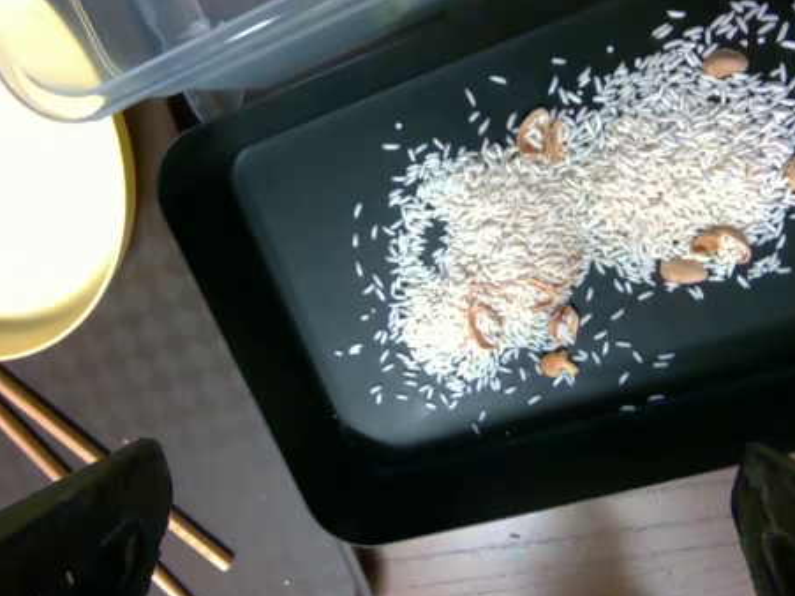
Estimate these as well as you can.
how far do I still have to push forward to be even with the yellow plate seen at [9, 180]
18.3 cm.
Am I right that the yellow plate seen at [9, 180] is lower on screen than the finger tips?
No.
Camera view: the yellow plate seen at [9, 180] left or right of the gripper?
Left for the yellow plate seen at [9, 180].
